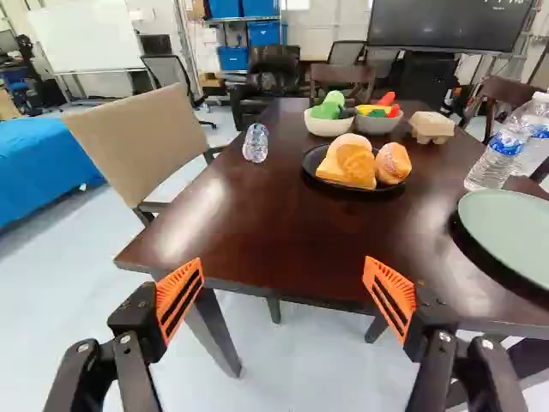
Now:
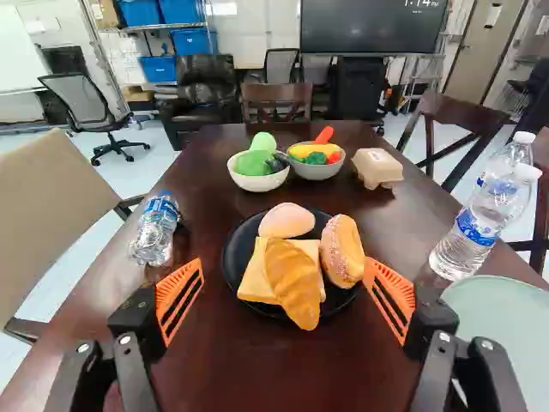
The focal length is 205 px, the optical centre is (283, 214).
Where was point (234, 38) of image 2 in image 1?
[303, 31]
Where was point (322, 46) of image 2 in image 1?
[390, 40]
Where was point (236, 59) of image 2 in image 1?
[302, 52]
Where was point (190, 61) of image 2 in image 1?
[261, 51]
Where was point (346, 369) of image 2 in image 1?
[386, 217]
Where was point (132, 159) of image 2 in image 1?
hidden
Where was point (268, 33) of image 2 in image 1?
[336, 26]
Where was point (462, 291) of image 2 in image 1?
[487, 196]
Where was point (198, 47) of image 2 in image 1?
[269, 39]
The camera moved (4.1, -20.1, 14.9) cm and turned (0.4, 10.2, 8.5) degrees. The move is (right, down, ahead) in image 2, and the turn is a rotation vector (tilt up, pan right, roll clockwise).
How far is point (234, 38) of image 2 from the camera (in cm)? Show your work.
Same point in image 1: (303, 31)
Lens distortion: small
Without the rotation = (303, 31) rotated by (-0.4, -10.2, -8.5) degrees = (239, 33)
Parallax in x = 239 - 234 = 5 px, too small to triangulate
Estimated depth ~ 297.4 cm
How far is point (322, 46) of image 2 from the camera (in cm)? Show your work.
Same point in image 1: (390, 40)
Lens distortion: small
Without the rotation = (390, 40) rotated by (-0.4, -10.2, -8.5) degrees = (323, 43)
Parallax in y = 43 - 46 = -3 px, too small to triangulate
Estimated depth ~ 266.4 cm
